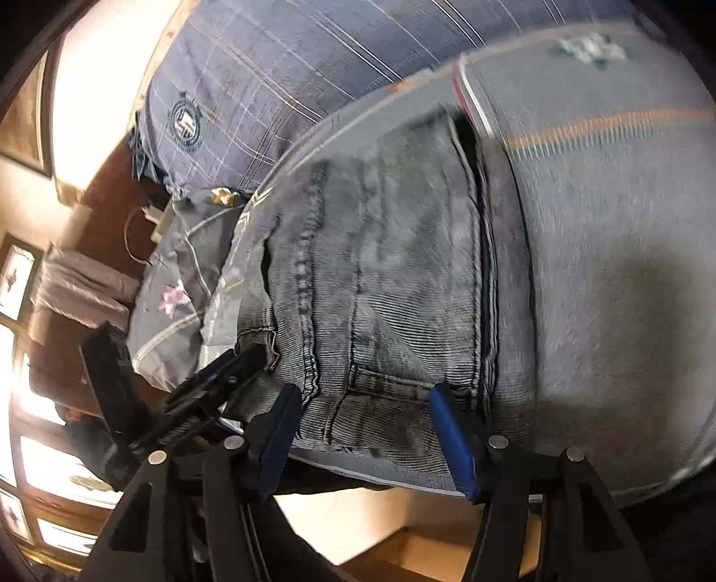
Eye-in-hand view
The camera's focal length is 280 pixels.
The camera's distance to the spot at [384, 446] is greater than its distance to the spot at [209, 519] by seven centimetres.
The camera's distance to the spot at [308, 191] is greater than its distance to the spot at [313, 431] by seven centimetres.
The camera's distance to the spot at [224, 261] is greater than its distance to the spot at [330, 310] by thirty-eight centimetres.
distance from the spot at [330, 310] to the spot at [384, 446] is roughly eight centimetres
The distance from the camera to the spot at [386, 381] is thirteen centimetres.
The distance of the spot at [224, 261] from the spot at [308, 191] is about forty-two centimetres.
